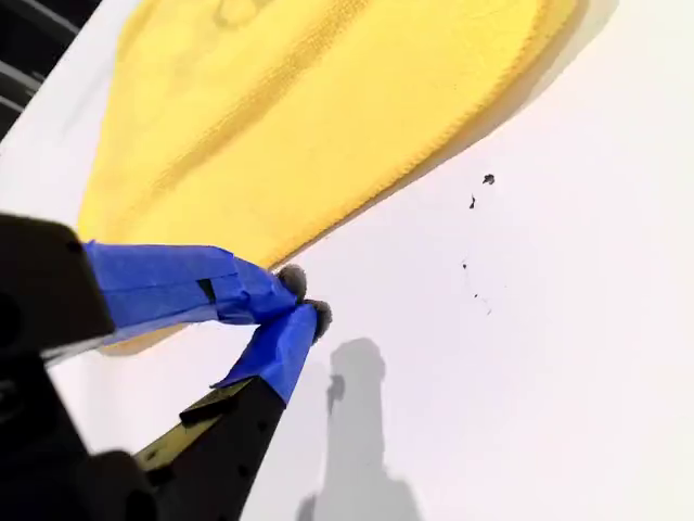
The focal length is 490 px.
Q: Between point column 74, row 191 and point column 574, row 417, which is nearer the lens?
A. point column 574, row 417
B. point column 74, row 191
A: A
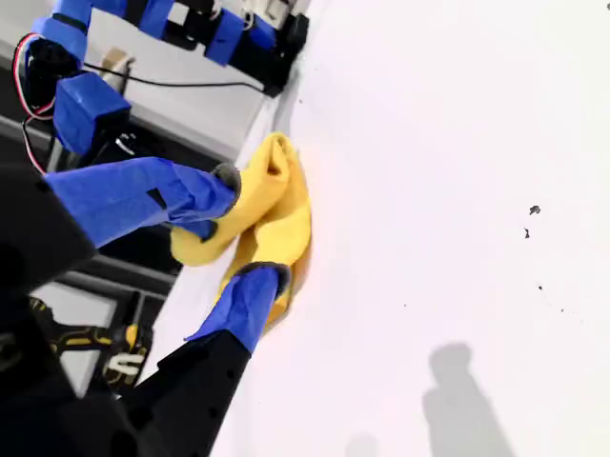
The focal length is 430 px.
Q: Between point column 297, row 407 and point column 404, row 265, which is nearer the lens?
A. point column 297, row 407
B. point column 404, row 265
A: B
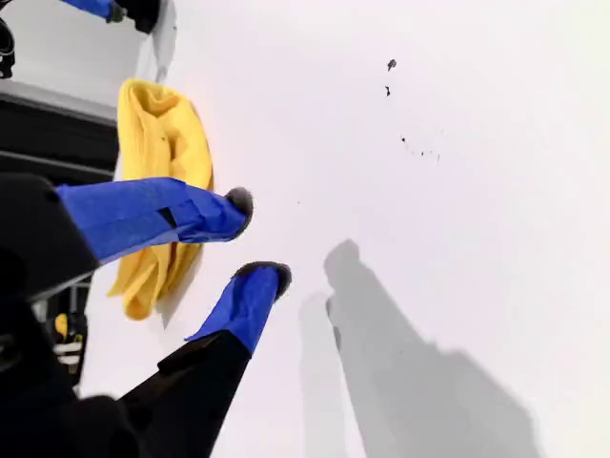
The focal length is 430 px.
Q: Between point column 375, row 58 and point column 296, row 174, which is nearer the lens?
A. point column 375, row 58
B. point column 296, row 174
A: A
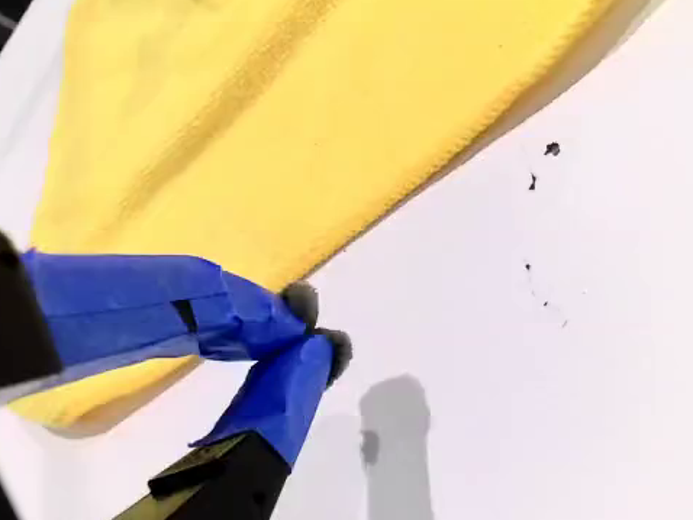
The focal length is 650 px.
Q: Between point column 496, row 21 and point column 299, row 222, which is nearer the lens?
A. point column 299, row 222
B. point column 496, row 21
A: B
